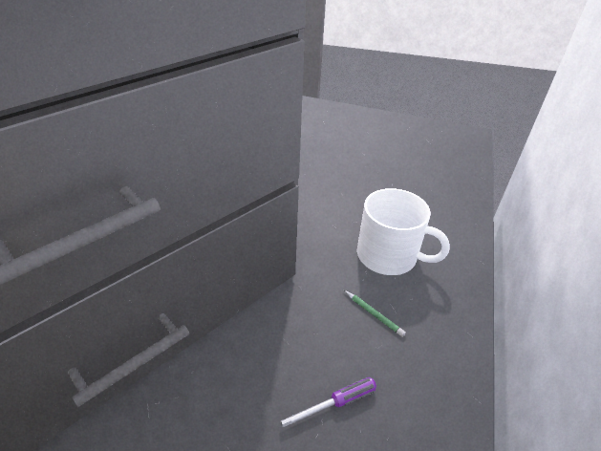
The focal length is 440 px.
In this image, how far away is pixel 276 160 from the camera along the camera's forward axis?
0.440 m

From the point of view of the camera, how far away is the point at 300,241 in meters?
0.649

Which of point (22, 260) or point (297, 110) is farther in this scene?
point (297, 110)

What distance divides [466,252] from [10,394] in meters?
0.568

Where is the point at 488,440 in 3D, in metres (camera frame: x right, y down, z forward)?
(0.190, 0.217, 0.441)

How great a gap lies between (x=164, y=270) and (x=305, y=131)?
55.2 cm

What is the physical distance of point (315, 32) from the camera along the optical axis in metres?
2.072

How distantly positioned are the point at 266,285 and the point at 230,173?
191 mm

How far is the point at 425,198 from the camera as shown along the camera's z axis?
0.737 meters

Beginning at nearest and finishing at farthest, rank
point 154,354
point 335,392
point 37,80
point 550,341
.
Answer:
1. point 37,80
2. point 154,354
3. point 335,392
4. point 550,341

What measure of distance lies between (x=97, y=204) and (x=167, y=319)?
156 mm

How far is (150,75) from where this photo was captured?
1.699 feet

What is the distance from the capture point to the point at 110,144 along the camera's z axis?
308 mm

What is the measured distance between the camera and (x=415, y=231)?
1.820 feet

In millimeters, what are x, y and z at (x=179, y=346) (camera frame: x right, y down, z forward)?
(-135, 135, 488)

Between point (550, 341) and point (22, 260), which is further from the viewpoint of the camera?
point (550, 341)

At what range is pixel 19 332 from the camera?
1.104ft
